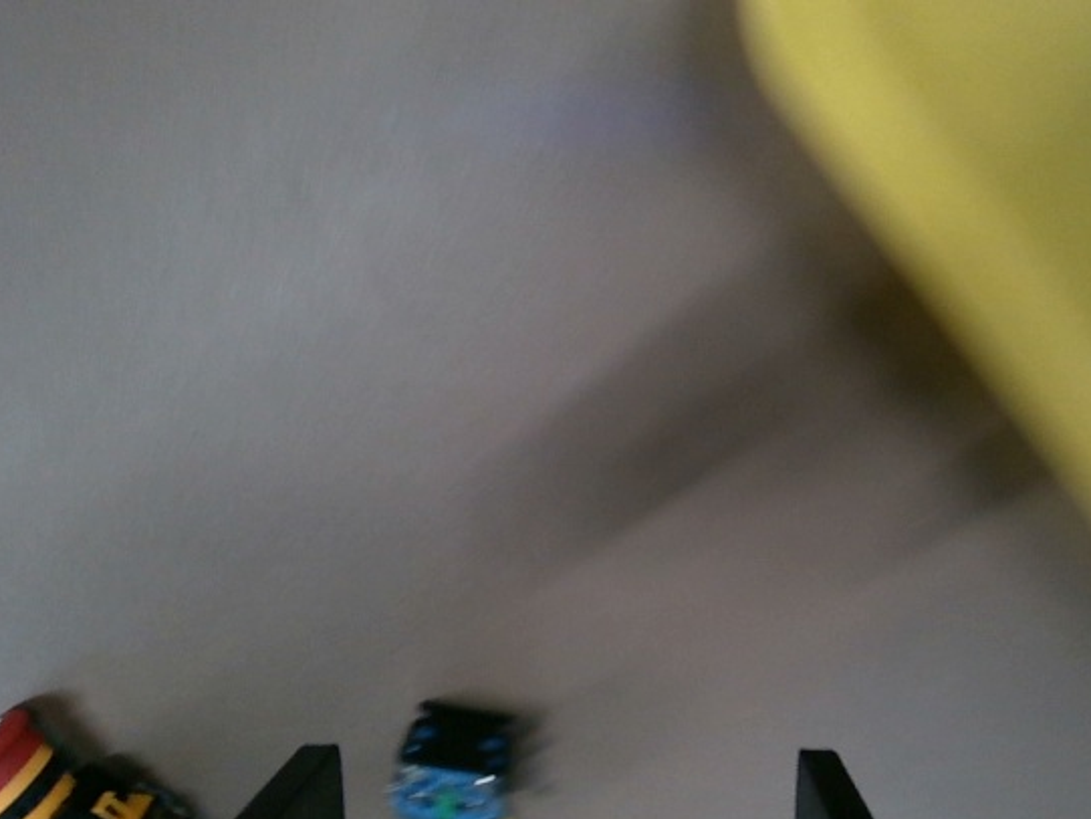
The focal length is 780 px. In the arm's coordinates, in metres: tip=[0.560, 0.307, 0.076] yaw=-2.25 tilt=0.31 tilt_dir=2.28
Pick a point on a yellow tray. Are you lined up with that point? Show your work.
Yellow tray: pixel (1049, 305)
Where the gripper would land: (607, 571)
Gap right in the image ~ 0.115 m
Gap up in the image ~ 0.082 m
Image right, in the arm's axes = (cos(yaw), sin(yaw)) = (cos(-2.25), sin(-2.25)) = (-0.628, -0.778)
Image up, in the arm's axes = (-sin(yaw), cos(yaw)) = (0.778, -0.628)
Move = gap right * image right + gap up * image up = 0.115 * (-0.628, -0.778) + 0.082 * (0.778, -0.628) = (-0.008, -0.141) m
Target = tip + move = (0.560, 0.307) + (-0.008, -0.141) = (0.552, 0.166) m
Distance to move = sqrt((-0.008)**2 + (-0.141)**2) = 0.141 m
Lined up (within 0.02 m)? 0.141 >= 0.02, so no
